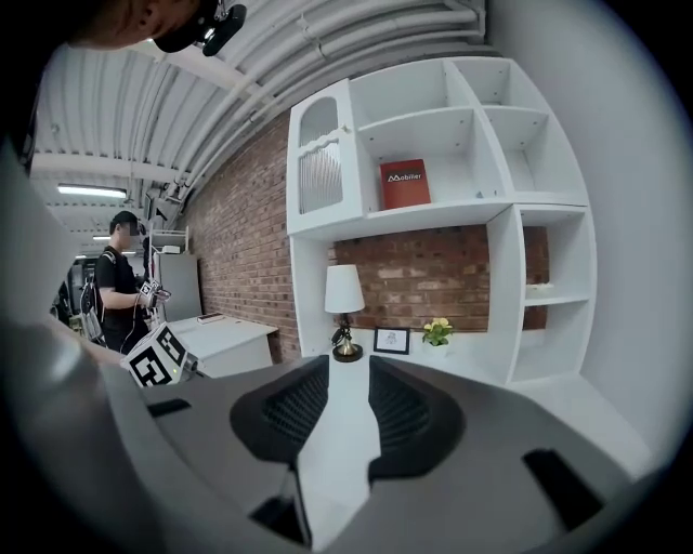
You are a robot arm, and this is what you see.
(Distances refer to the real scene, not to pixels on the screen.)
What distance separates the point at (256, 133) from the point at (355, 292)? about 73.6 in
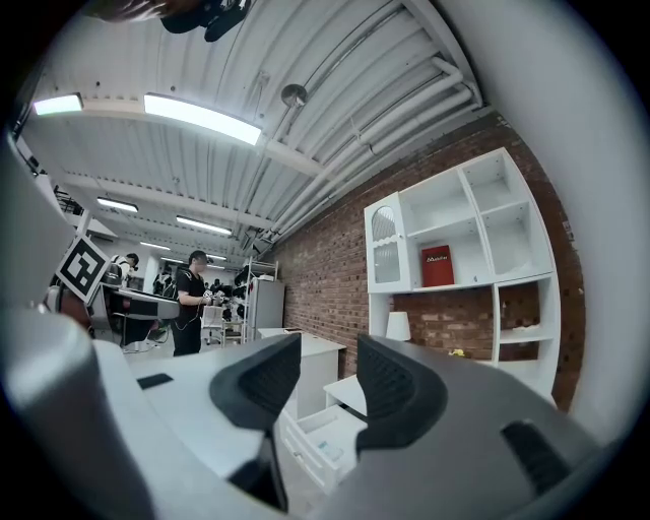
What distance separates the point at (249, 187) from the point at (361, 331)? about 106.4 in
